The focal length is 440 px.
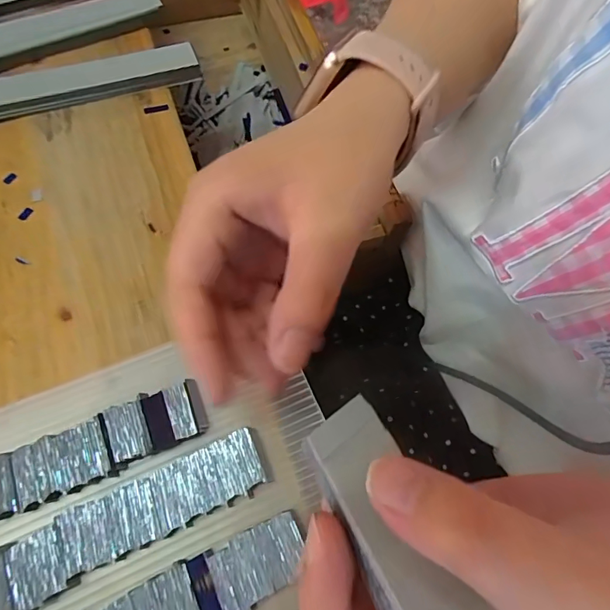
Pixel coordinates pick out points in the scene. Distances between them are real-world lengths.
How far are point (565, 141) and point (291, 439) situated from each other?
0.171 m

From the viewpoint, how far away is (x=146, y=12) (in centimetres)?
28.5

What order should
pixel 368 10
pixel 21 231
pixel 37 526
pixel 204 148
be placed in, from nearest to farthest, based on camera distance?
pixel 37 526, pixel 21 231, pixel 204 148, pixel 368 10

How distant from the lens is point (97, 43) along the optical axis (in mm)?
283

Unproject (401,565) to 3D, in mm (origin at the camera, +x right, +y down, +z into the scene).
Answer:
(22, 60, 107)

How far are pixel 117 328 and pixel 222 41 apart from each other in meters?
0.484

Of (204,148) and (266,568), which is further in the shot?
(204,148)

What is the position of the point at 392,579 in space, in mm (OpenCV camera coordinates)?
(19, 62, 104)

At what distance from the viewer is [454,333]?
1.063 feet

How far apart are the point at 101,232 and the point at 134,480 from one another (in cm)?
12.7

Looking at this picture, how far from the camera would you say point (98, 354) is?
7.97 inches

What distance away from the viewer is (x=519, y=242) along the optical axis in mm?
211

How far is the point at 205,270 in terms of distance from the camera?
151 millimetres

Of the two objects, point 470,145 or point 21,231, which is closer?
point 21,231

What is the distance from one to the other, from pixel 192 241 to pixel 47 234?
0.123m

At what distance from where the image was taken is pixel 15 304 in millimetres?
209

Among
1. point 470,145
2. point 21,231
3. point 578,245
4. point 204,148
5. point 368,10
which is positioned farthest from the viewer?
point 368,10

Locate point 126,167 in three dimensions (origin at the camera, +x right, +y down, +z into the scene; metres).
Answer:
(-0.102, -0.078, 0.244)

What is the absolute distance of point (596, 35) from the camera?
16.7 cm

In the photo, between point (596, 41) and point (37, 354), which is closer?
point (596, 41)

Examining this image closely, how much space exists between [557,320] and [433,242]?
0.097m

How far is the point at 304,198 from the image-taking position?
5.81 inches

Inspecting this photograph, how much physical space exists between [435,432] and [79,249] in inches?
11.16
